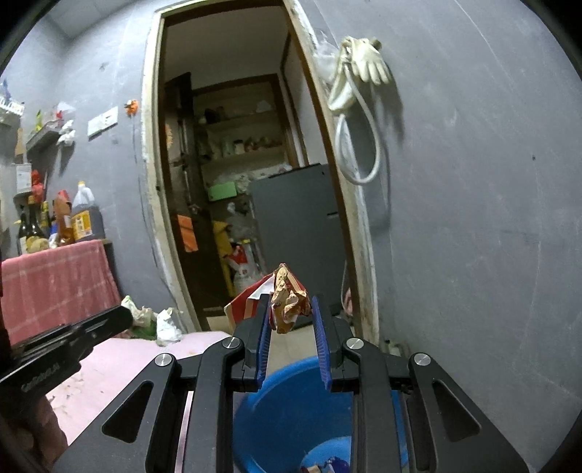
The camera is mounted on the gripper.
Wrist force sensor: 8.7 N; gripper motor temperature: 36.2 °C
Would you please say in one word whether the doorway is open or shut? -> Open
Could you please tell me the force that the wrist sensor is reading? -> The wrist force sensor is reading 8.7 N.
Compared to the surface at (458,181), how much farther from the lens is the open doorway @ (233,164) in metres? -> Roughly 1.52 m
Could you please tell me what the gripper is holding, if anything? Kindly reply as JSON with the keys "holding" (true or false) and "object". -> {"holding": true, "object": "crumpled shiny brown and red wrapper"}
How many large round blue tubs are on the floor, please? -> There is one large round blue tub.
